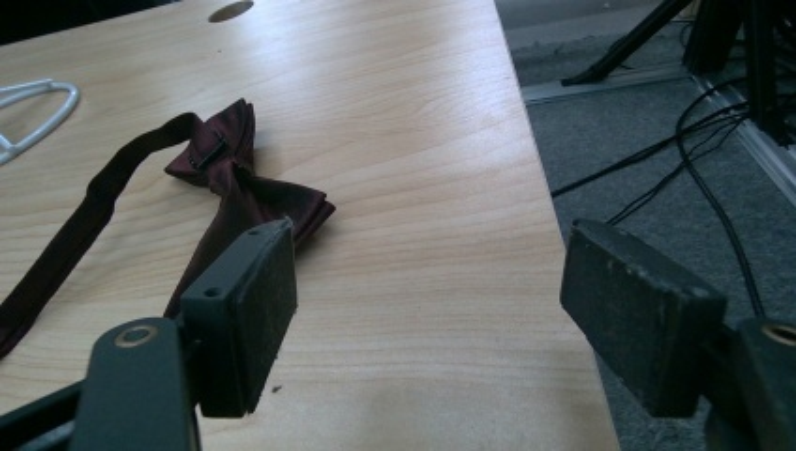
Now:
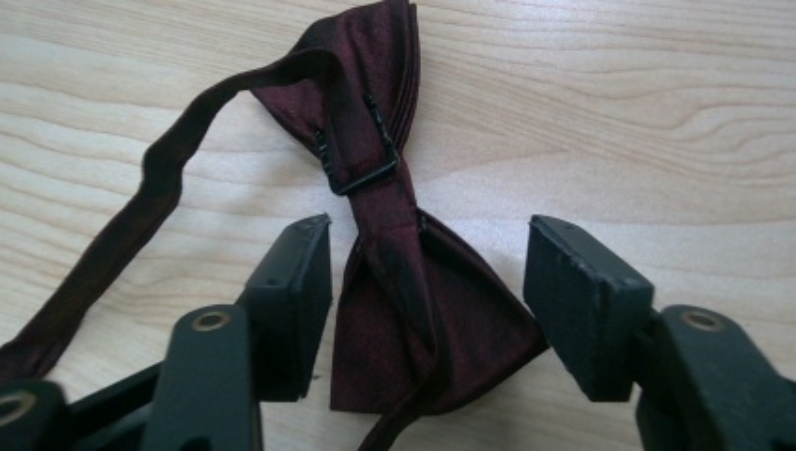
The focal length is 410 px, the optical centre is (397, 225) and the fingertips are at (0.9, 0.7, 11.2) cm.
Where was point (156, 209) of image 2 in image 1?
[95, 220]
